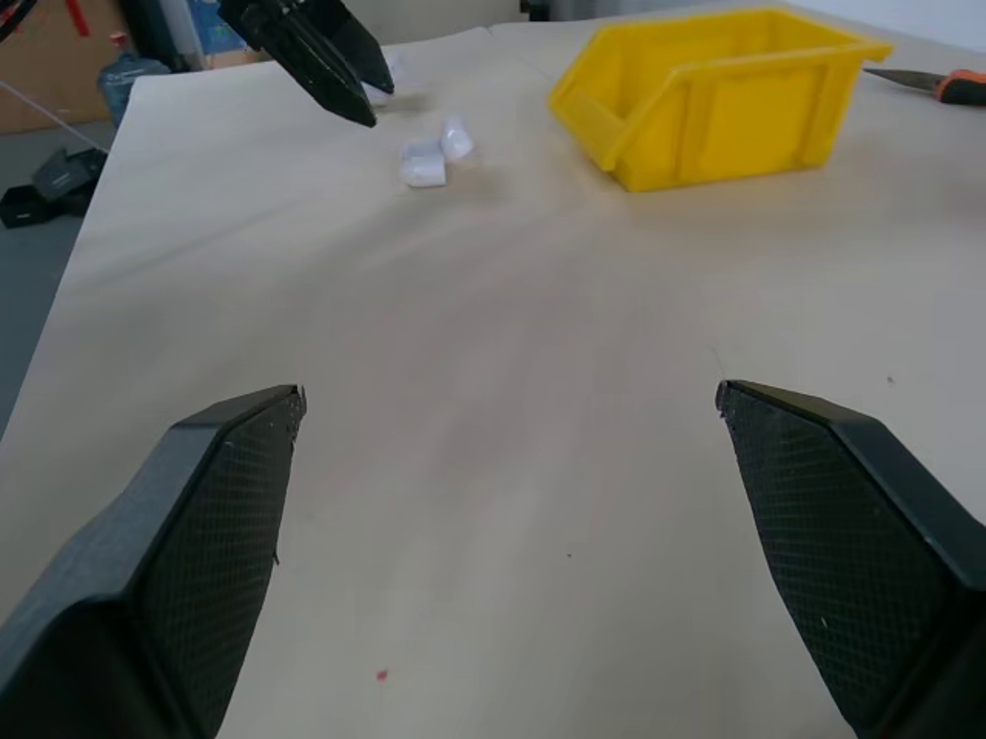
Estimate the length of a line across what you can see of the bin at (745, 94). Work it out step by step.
Actual size ≈ 19.0 cm
Edge pixels: (554, 115), (856, 83)
Apparent size = √((856 - 554)² + (115 - 83)²) = 304 px
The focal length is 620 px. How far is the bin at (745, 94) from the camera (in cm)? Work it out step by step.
Distance = focal length × actual size / apparent size = 620 × 19.0 / 304 = 38.8 cm
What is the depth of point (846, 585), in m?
0.070
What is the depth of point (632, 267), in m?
0.331
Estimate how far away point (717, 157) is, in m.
0.388
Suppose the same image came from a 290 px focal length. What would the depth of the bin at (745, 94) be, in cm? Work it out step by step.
Distance = focal length × actual size / apparent size = 290 × 19.0 / 304 = 18.1 cm
